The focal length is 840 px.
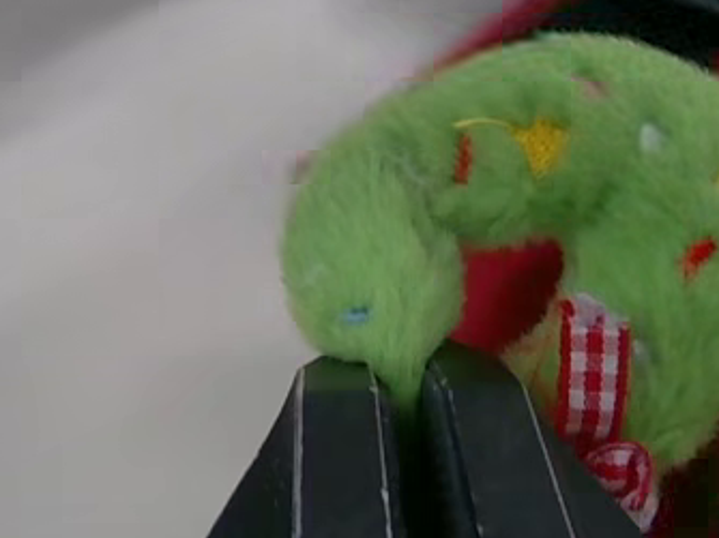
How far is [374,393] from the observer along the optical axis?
0.270 ft

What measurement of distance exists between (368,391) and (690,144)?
43mm

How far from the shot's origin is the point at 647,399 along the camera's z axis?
3.52 inches

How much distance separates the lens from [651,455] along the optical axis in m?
0.09

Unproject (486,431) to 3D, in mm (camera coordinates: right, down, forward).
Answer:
(11, 15, 77)

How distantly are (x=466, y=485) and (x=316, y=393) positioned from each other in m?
0.02

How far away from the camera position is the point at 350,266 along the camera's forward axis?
0.09m

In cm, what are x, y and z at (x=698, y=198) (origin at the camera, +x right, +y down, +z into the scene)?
(3.5, -0.7, 9.0)

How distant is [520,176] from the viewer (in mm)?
93

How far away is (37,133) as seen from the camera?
18.5cm

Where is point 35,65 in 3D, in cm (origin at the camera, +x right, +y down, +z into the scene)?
(-7.8, -4.9, 19.8)

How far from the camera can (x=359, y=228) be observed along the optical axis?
9.0cm

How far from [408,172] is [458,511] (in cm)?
4.1

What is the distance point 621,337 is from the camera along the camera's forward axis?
0.09m

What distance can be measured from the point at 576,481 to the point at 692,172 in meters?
0.04

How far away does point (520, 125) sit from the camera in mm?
94

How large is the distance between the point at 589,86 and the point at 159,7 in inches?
5.33

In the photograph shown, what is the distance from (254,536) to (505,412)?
1.14 inches
